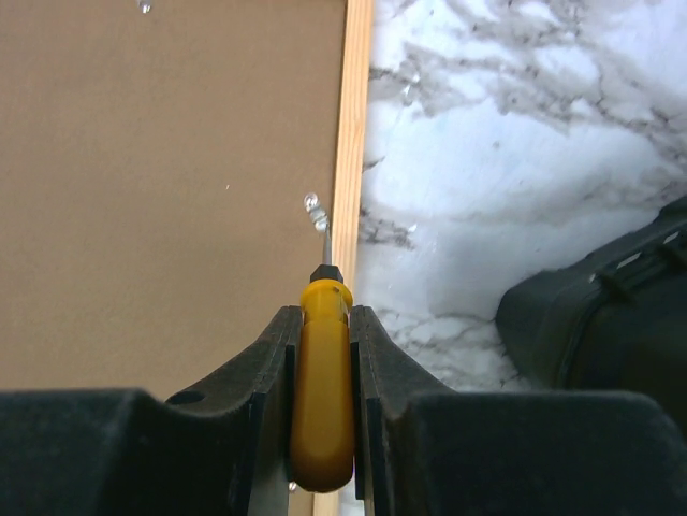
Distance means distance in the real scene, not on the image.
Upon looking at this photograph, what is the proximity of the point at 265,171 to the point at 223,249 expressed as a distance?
52 mm

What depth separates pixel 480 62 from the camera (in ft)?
0.843

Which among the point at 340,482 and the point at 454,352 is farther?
the point at 454,352

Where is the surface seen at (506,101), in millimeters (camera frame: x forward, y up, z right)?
(260, 98, 99)

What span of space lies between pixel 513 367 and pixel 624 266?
0.132 m

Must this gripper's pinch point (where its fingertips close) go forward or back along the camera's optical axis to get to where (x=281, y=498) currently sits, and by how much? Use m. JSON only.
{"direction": "back", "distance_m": 0.047}

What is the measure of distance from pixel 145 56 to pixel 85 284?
13.6cm

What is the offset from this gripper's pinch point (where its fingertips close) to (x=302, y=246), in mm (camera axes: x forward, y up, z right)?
(101, 28, -20)

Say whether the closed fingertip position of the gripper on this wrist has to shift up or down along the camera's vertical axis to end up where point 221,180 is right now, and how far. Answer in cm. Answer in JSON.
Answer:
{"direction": "up", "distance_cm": 6.6}

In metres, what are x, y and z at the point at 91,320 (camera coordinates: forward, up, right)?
(0.246, -0.036, -0.150)

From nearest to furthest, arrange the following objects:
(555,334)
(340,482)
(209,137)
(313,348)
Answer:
(340,482) → (313,348) → (555,334) → (209,137)

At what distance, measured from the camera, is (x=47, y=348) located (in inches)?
9.69

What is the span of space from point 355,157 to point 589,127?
0.152 metres

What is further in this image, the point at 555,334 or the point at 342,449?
the point at 555,334

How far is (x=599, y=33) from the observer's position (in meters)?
0.260

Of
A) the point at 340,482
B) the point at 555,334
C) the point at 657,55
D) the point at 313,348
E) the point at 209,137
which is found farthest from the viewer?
the point at 657,55

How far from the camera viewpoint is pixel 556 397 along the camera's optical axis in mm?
33

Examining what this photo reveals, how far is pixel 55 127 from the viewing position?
23.7 centimetres

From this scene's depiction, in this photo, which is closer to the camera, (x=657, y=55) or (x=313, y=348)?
(x=313, y=348)

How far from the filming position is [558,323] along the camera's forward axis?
0.172m

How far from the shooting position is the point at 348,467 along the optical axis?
0.090 m

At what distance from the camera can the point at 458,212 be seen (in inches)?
10.39

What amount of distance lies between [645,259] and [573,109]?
5.60 inches

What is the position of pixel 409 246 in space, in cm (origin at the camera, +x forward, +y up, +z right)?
(26.4, 0.8, 3.9)

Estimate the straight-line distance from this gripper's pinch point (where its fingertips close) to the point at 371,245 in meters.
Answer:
0.119

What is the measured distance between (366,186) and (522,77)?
0.118 m

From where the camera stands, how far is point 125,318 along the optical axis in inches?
9.73
